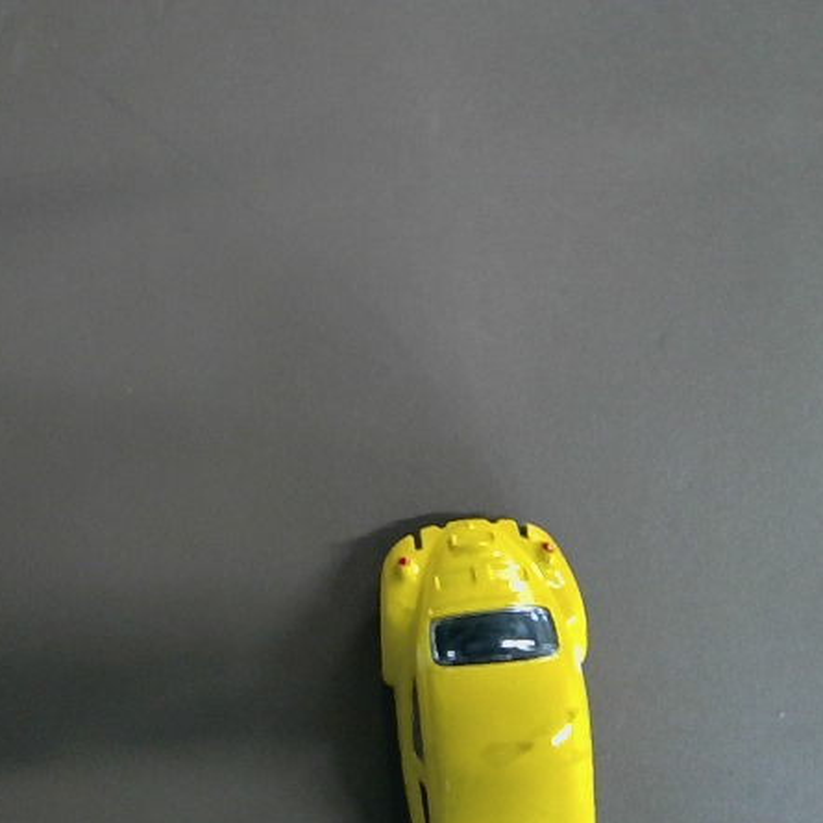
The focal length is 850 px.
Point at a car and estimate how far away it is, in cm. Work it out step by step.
Position in the image: (485, 642)
Edges: (396, 713), (584, 698)
Apparent size = sqrt((584 - 396)**2 + (713 - 698)**2) = 189 px
Physical size ~ 4.1 cm
Depth = focal length * physical size / apparent size = 850 * 4.1 / 189 = 18.4 cm
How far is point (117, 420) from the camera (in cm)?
20.6
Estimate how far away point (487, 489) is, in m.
0.210
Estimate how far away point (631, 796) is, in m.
0.215
